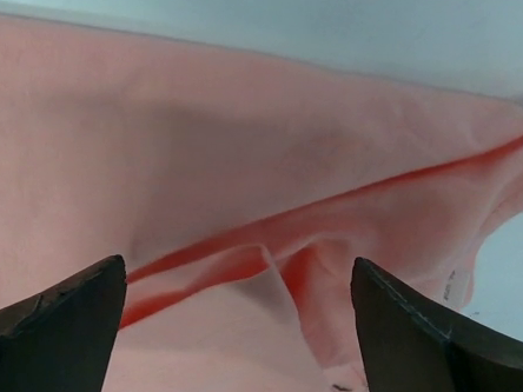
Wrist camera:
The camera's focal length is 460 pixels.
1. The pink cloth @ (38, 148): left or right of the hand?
Left.
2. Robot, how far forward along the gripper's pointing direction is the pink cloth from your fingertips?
2.2cm forward.
